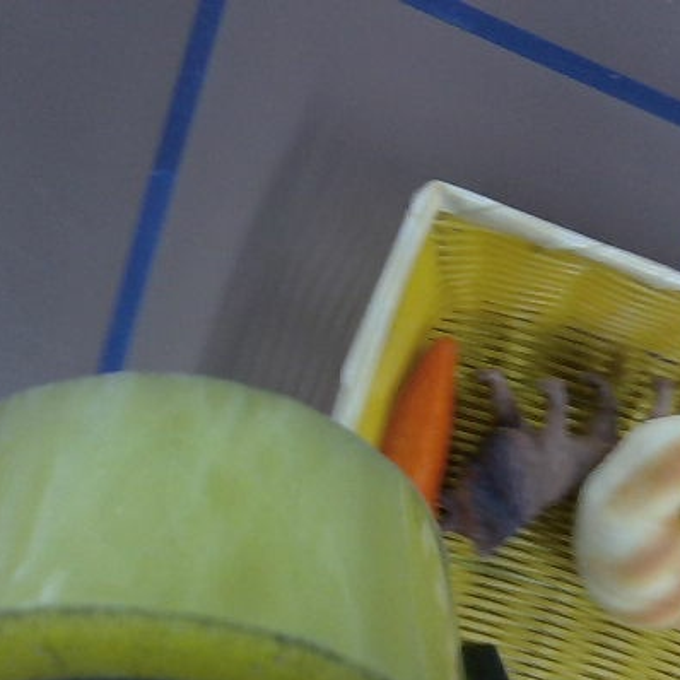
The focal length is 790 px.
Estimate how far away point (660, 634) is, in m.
0.40
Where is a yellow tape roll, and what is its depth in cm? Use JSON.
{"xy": [190, 533], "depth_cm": 10.1}
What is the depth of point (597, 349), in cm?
36.3
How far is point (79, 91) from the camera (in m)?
0.31
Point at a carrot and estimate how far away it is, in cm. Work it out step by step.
Pixel: (417, 436)
Opposite edges: (391, 416), (451, 426)
Apparent span = sqrt((451 - 391)**2 + (426 - 416)**2) = 61 px
Real span ~ 2.6 cm
Depth = focal length * real span / apparent span = 790 * 2.6 / 61 = 33.7 cm
